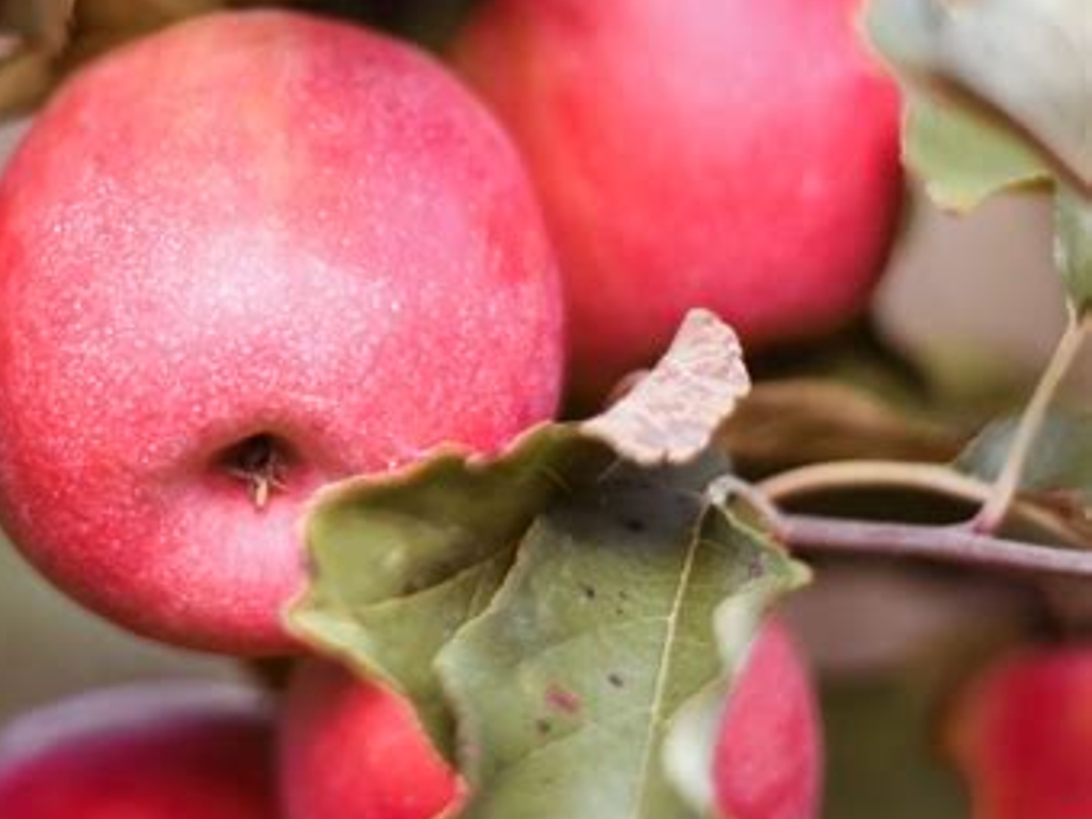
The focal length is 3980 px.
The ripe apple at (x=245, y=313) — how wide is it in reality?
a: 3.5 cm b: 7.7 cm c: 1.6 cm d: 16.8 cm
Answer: b: 7.7 cm
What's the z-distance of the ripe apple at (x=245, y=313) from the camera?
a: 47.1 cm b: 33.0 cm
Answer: a: 47.1 cm
